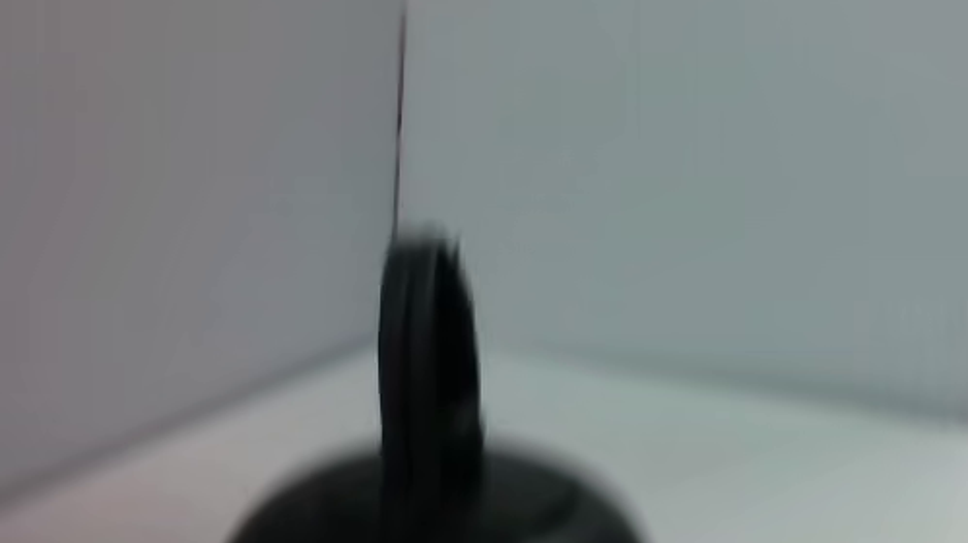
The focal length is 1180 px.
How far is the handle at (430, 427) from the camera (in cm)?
32.2
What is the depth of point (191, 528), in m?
0.506
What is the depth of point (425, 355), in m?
0.300
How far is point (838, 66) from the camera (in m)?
0.713
